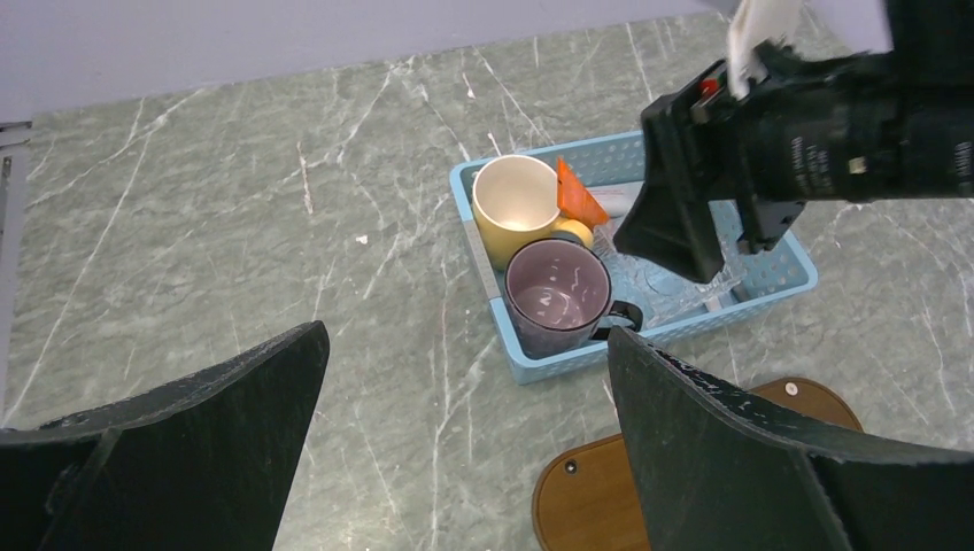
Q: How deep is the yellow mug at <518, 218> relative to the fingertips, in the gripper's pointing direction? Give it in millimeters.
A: It's 246 mm.
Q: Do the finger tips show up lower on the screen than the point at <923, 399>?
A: No.
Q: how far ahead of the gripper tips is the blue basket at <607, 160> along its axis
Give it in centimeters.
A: Something like 35 cm.
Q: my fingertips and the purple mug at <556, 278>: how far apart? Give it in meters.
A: Something like 0.31 m.
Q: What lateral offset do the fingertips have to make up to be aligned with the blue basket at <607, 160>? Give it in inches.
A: Something like 5 in right.
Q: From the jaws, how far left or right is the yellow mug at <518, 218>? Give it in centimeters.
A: Maybe 3 cm right.
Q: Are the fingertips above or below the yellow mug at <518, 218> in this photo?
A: The fingertips appear below the yellow mug at <518, 218> in the photo.
